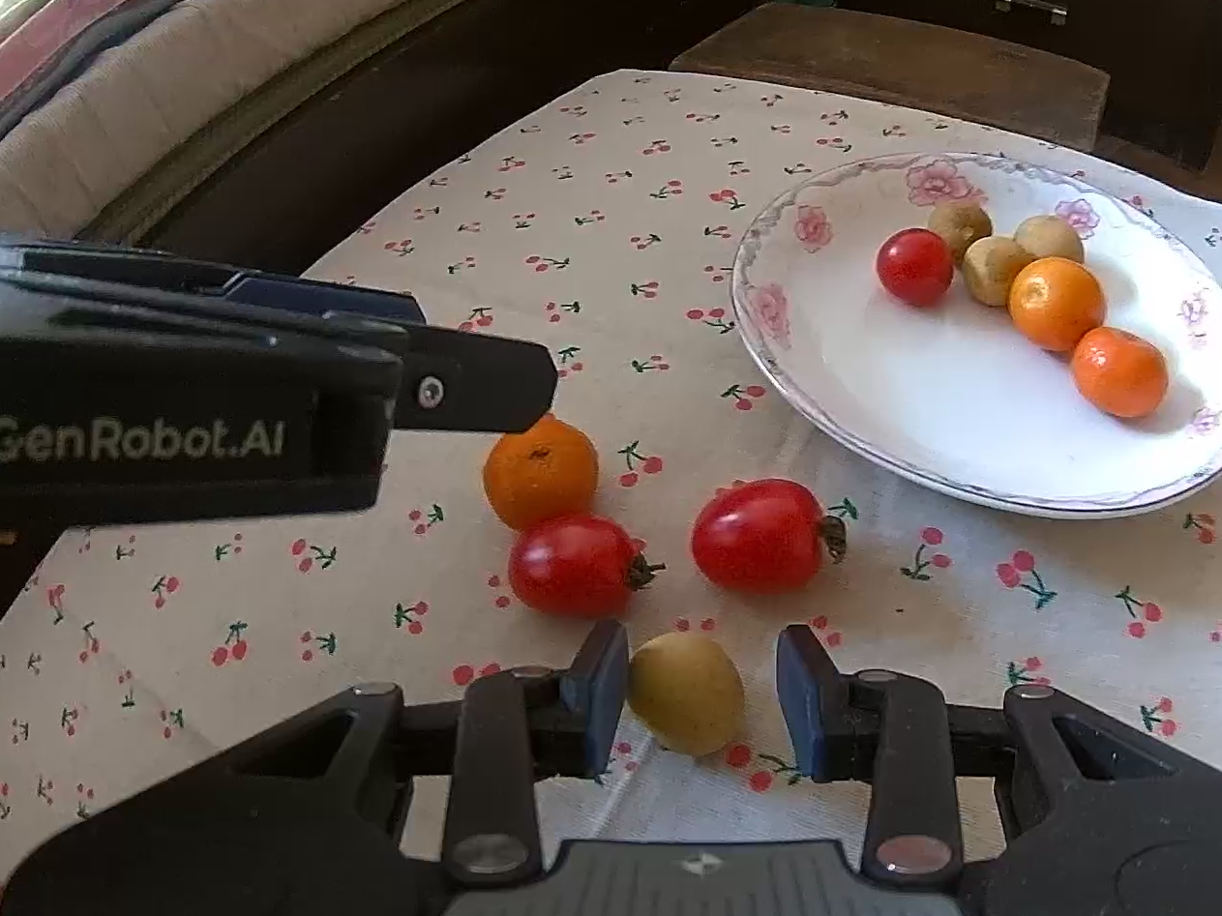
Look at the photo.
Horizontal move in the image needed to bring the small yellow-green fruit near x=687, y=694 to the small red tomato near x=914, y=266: right.
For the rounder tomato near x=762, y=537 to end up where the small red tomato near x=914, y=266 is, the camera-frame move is 6 cm to the right, 9 cm up and 6 cm forward.
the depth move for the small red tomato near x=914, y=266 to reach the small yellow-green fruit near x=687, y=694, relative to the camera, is closer
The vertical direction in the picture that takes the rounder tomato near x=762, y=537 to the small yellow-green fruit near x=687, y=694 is down.
